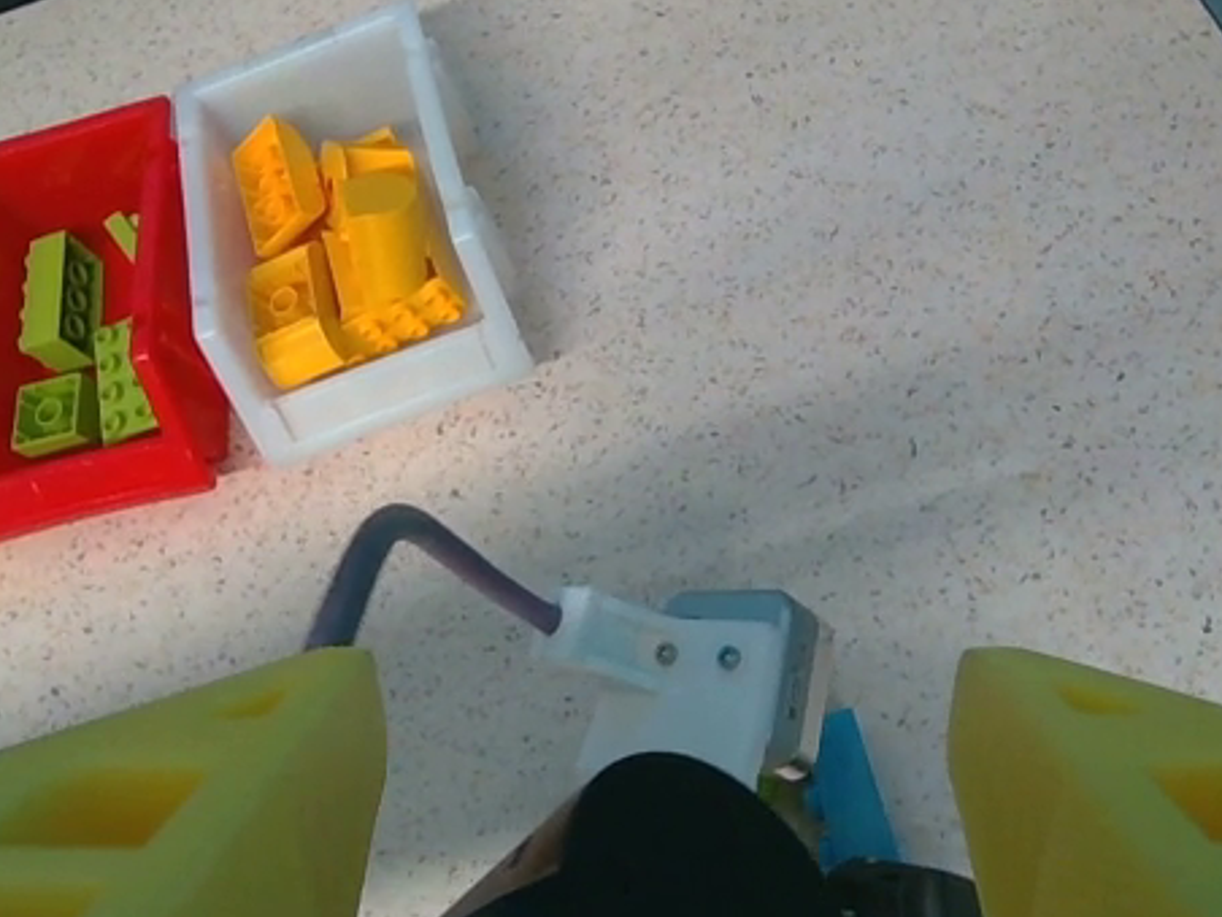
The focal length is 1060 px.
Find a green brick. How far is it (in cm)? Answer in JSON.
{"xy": [125, 412], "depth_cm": 47.9}
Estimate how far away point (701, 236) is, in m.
0.488
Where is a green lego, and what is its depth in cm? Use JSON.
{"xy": [66, 277], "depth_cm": 51.7}
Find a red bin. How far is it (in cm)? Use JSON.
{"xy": [1, 196], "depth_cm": 51.3}
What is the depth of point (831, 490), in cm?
42.0
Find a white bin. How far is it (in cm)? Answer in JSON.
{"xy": [366, 74], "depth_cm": 50.3}
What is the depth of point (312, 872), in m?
0.076
